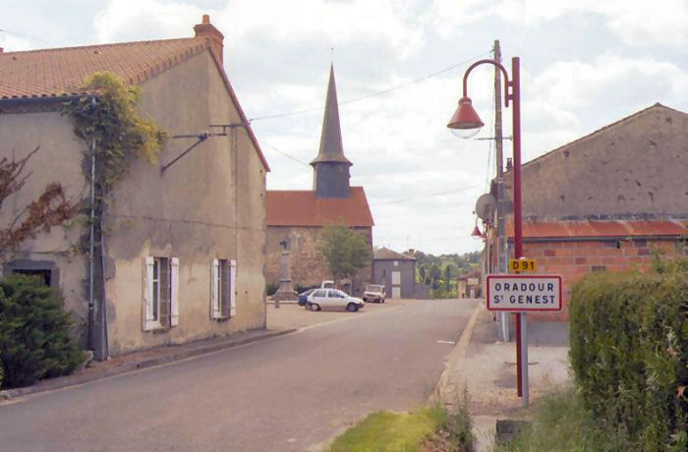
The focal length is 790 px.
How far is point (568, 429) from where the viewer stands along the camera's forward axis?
7.64 m

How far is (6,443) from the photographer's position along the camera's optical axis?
8.41 meters

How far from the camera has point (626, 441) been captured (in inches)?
240

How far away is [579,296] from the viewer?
845 cm

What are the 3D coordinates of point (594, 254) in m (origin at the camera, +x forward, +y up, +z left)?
(19.17, -0.70, -6.07)

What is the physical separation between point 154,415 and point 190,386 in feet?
9.02

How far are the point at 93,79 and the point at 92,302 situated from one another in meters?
4.73

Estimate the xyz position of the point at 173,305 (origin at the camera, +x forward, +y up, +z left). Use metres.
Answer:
(19.61, -1.96, 4.23)

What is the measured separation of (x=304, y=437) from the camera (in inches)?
346

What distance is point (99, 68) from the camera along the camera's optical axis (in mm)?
19375

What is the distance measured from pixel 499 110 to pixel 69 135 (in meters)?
11.2

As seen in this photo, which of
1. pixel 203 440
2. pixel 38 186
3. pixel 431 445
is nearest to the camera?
pixel 431 445

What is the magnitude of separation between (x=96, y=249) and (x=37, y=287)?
2.98m

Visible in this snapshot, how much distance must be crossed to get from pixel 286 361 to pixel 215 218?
22.5 feet

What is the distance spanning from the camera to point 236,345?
846 inches

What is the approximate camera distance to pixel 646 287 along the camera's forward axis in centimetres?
559

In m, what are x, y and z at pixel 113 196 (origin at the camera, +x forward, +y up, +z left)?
(16.94, 0.64, 4.94)

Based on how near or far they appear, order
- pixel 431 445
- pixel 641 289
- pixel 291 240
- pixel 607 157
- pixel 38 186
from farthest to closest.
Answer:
pixel 291 240
pixel 607 157
pixel 38 186
pixel 431 445
pixel 641 289

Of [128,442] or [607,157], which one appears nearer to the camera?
[128,442]

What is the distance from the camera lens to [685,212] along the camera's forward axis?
20203mm

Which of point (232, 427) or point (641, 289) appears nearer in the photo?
point (641, 289)

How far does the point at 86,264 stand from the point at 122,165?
2.33m
